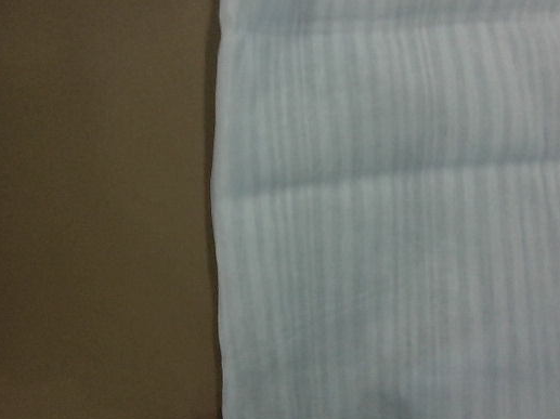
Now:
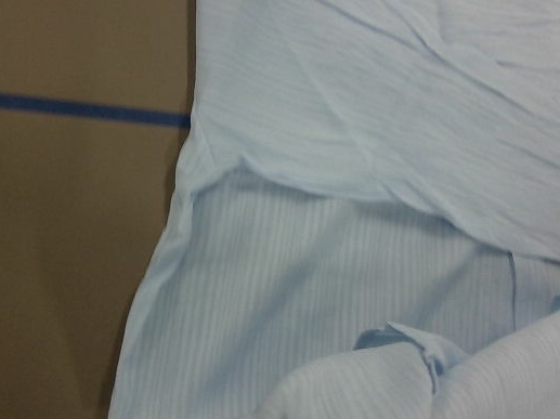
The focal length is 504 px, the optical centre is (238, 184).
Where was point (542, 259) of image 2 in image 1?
out of view
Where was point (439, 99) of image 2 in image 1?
out of view
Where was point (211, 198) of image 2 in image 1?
out of view
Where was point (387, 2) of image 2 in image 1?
out of view
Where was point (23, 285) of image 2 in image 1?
out of view
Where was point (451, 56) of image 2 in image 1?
out of view
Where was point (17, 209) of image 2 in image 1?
out of view
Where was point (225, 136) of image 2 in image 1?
out of view
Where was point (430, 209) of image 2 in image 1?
out of view
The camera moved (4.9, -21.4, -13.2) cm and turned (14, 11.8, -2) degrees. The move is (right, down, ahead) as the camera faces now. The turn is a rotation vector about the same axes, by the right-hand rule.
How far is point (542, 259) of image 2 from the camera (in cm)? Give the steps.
Match in image 1: out of view, so can't triangulate
Depth by eye ≈ 36.0 cm
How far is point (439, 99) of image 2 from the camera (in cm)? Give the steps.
Match in image 1: out of view, so can't triangulate
Depth by eye ≈ 37.0 cm
